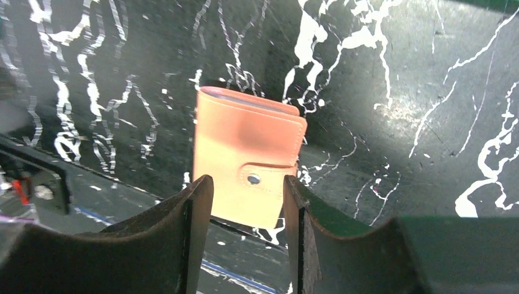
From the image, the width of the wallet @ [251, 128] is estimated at 8 cm.
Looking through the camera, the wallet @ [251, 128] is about 18 cm away.
